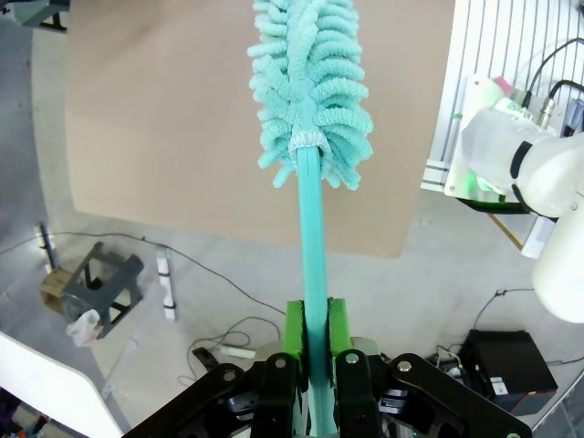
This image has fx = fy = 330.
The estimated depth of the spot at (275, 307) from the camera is 1.717 meters.
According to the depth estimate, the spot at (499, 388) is 1.312 meters from the camera.
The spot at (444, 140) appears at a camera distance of 0.561 meters.
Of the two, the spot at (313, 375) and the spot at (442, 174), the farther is the spot at (442, 174).
